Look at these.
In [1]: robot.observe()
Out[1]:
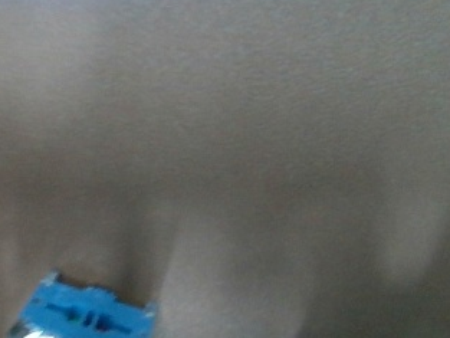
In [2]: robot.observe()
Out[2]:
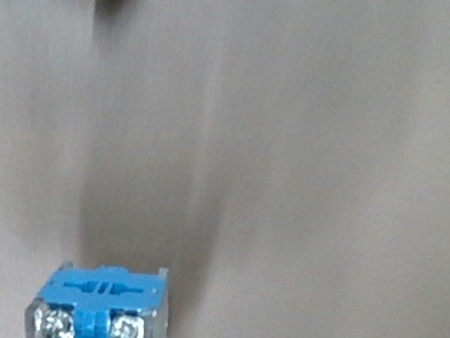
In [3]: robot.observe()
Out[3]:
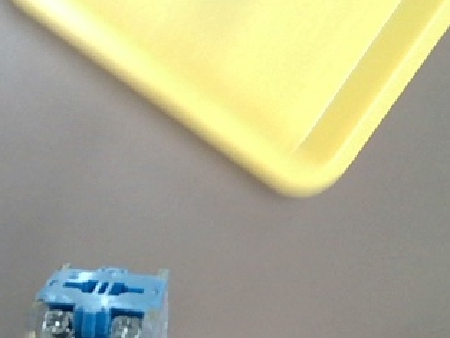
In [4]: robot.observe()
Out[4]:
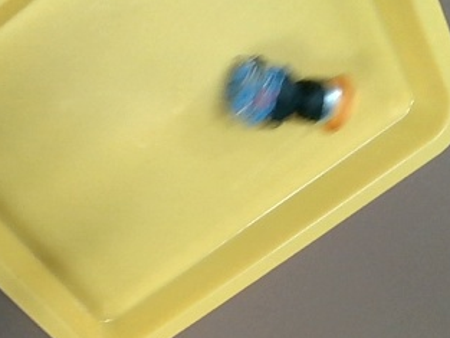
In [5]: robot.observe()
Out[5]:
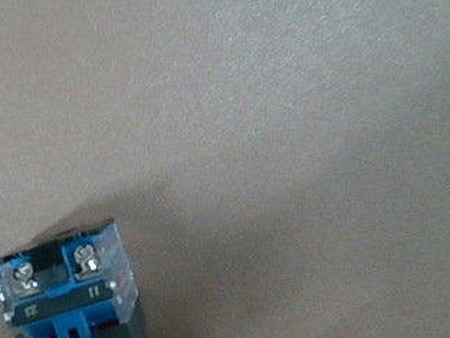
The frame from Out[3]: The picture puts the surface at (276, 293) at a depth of 42.7 centimetres.
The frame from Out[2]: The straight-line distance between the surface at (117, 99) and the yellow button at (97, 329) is 8.9 centimetres.
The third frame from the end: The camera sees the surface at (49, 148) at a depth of 34.1 centimetres.
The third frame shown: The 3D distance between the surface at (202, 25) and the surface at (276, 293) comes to 20.3 centimetres.
